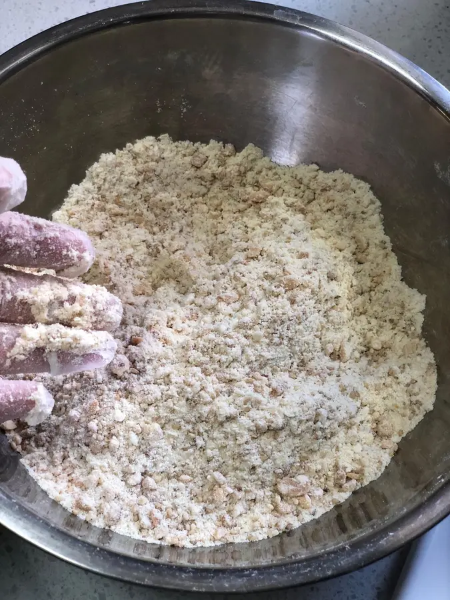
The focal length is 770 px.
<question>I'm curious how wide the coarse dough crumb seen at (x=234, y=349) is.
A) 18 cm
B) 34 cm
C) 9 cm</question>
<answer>A) 18 cm</answer>
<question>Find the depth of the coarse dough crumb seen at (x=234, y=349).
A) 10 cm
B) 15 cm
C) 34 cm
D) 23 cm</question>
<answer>C) 34 cm</answer>
